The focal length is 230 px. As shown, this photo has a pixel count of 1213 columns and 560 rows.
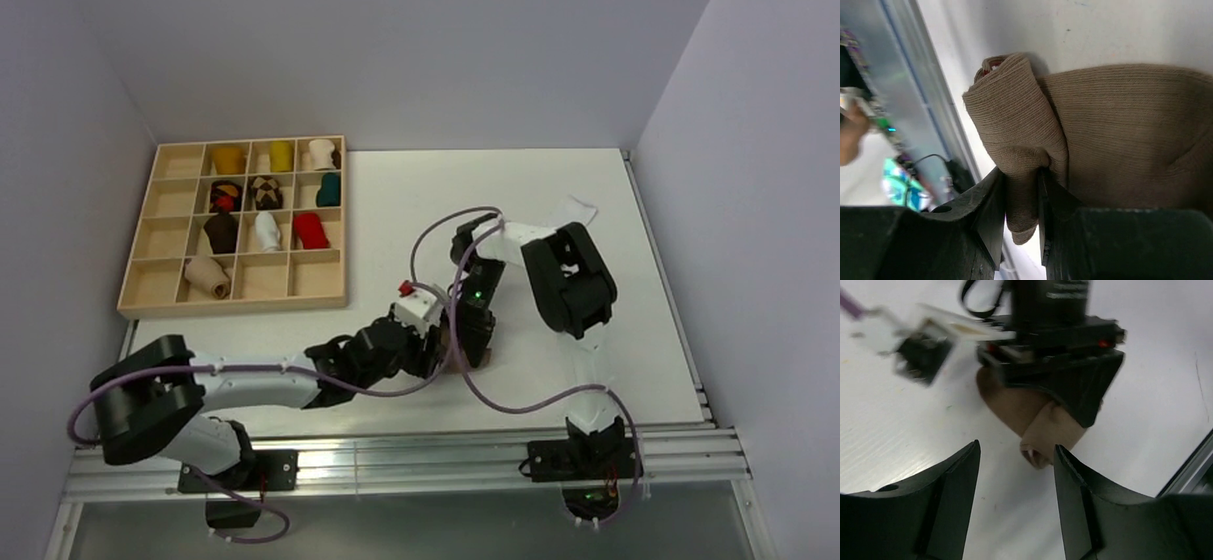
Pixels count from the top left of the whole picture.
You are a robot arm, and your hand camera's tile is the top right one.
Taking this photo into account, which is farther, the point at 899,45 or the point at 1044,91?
the point at 899,45

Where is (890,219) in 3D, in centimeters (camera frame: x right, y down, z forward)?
(-2.1, 1.2, 3.3)

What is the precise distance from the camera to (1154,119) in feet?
0.283

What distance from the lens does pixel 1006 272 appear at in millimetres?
431

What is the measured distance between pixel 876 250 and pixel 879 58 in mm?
439

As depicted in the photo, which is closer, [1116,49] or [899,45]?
[1116,49]

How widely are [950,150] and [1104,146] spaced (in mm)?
253

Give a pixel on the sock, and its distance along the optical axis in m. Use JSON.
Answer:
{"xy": [1014, 117], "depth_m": 0.107}

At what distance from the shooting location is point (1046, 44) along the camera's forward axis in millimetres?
108

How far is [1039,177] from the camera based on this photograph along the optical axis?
118 mm

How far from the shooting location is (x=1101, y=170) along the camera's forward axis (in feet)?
0.367

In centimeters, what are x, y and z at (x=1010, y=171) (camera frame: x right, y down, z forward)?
(-1.1, 1.7, 12.0)

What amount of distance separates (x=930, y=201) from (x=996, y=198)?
63.6 centimetres

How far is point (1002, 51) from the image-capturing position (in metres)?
0.135

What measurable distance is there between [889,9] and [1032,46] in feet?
0.676

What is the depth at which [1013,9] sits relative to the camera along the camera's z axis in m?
0.113

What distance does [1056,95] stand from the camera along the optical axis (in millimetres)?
111

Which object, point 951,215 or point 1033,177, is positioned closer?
point 951,215
